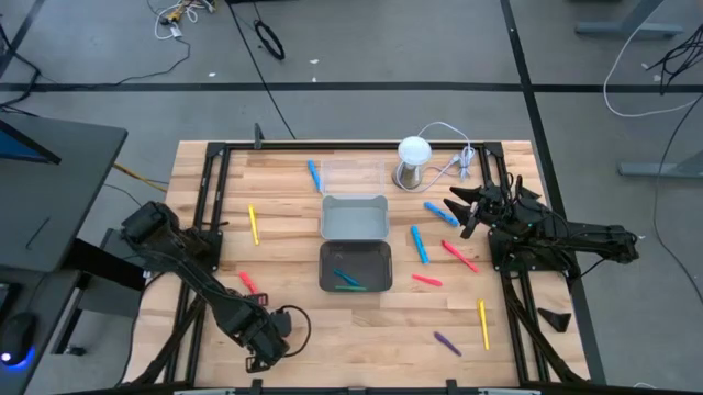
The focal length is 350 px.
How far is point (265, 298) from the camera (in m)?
0.870
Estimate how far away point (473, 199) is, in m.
0.926
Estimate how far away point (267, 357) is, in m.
0.698
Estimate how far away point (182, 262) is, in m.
0.637
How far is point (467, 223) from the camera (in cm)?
82.6
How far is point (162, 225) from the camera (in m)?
0.673
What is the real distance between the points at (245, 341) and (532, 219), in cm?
65.9
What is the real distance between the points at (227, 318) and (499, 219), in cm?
64.9
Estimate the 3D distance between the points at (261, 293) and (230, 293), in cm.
21.0
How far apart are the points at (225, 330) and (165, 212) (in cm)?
25.3
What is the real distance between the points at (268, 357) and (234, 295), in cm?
14.4
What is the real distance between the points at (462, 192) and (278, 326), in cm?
57.2
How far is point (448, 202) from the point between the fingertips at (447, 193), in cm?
3.5
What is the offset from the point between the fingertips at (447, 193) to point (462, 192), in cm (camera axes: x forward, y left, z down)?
0.4, -4.2, -0.3
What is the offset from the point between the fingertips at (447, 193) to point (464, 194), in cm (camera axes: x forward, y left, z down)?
0.8, -4.6, 0.3
